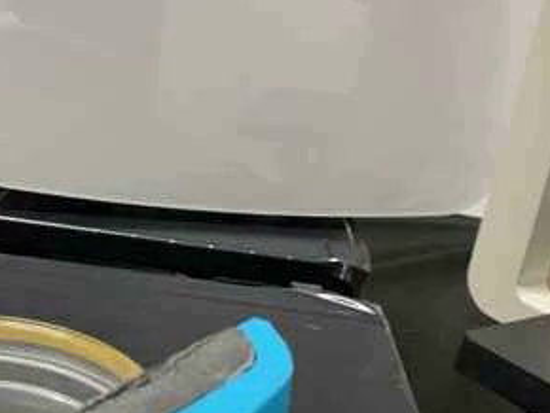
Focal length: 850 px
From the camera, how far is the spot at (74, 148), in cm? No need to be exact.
38 cm
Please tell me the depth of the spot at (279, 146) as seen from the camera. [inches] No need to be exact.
16 in
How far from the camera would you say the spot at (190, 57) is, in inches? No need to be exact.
15 in
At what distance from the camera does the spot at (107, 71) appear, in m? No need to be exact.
0.37 m
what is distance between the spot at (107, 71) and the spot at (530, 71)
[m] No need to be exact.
0.17 m
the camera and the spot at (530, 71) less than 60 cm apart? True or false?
True
